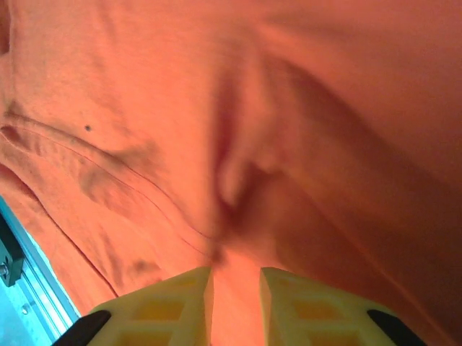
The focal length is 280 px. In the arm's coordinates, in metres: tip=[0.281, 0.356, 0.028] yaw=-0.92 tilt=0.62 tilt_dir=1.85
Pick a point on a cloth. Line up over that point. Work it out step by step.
Cloth: pixel (236, 137)
Spot straight below the gripper: (255, 262)
Offset right in the picture ≈ -0.007 m
Offset up in the picture ≈ 0.045 m
Picture right, in the arm's axes = (cos(yaw), sin(yaw)) = (cos(-0.92), sin(-0.92)) = (0.606, -0.796)
Picture up, in the arm's axes = (-sin(yaw), cos(yaw)) = (0.796, 0.606)
Move = offset right · picture right + offset up · picture up = -0.007 · (0.606, -0.796) + 0.045 · (0.796, 0.606) = (0.032, 0.033) m
New position = tip + move = (0.281, 0.356) + (0.032, 0.033) = (0.313, 0.389) m
Distance to move = √(0.032² + 0.033²) = 0.046 m
Lined up to begin with (within 0.02 m)? 0.046 ≥ 0.02, so no
